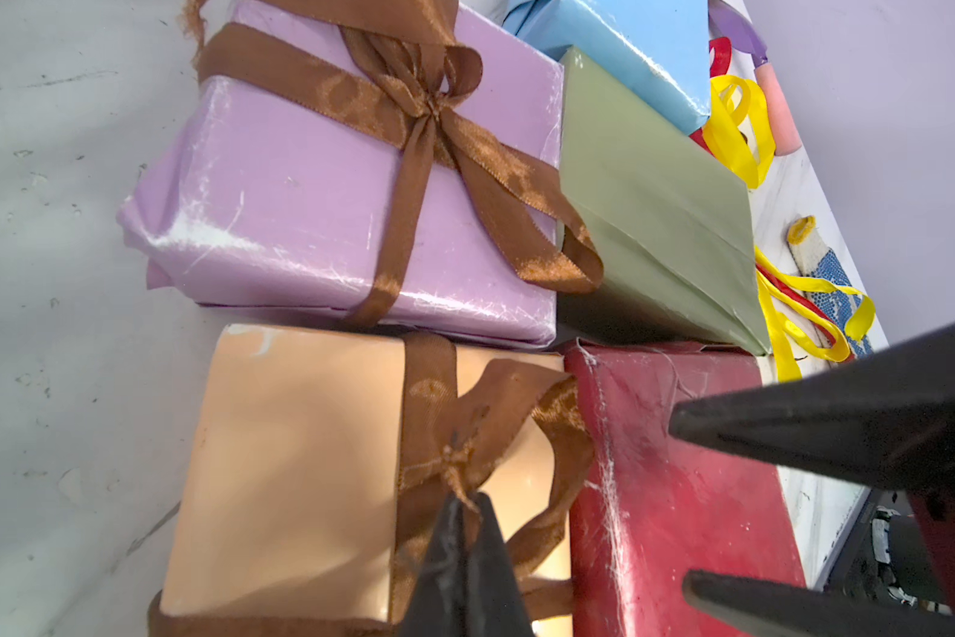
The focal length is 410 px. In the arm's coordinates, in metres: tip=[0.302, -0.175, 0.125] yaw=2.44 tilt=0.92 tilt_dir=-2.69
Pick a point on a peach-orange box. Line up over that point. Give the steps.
Peach-orange box: pixel (290, 461)
Spot straight below the gripper: (411, 496)
Gap right in the picture ≈ -0.037 m
Gap up in the picture ≈ 0.010 m
Picture right, in the arm's axes = (cos(yaw), sin(yaw)) = (cos(2.44), sin(2.44)) = (-0.764, 0.645)
Picture up, in the arm's axes = (-sin(yaw), cos(yaw)) = (-0.645, -0.764)
Move = gap right * picture right + gap up * picture up = -0.037 * (-0.764, 0.645) + 0.010 * (-0.645, -0.764) = (0.022, -0.032) m
New position = tip + move = (0.302, -0.175) + (0.022, -0.032) = (0.324, -0.207) m
Length of the move = sqrt(0.022^2 + (-0.032)^2) = 0.039 m
Lined up before moving (within 0.02 m)? 0.039 >= 0.02, so no
